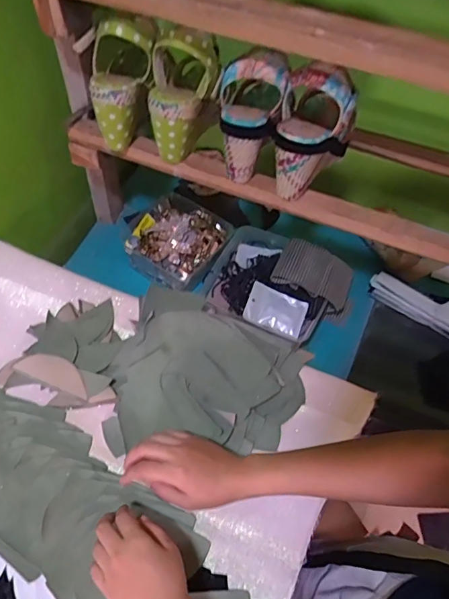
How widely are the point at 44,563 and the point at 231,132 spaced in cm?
55.1

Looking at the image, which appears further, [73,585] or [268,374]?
[268,374]

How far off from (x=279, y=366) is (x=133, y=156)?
14.76 inches

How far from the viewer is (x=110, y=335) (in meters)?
0.617

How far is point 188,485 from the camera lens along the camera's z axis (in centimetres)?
42.6

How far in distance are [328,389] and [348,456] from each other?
19.6 centimetres

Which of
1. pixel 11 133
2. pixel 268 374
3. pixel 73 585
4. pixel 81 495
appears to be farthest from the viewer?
pixel 11 133

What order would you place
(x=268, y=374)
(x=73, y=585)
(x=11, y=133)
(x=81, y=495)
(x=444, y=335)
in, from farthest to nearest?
(x=444, y=335) > (x=11, y=133) > (x=268, y=374) > (x=81, y=495) > (x=73, y=585)

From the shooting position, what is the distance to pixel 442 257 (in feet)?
2.043

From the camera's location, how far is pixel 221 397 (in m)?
0.558

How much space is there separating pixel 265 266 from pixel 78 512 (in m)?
0.517

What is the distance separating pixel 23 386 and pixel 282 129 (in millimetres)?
455

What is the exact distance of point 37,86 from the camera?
0.739 m

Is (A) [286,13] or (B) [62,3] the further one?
(B) [62,3]

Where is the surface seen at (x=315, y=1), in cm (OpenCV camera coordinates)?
(13.2, -44.1, 81.4)

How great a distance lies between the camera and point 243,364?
57.2cm

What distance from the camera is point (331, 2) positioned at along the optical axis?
800 millimetres

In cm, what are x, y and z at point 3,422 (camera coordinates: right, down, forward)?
(-28.3, 15.9, 53.0)

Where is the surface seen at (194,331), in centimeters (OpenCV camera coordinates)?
(-4.0, 4.5, 56.6)

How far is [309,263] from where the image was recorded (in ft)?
2.644

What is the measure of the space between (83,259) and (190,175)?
33.7cm

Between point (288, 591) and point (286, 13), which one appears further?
point (286, 13)

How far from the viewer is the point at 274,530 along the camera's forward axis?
509 mm
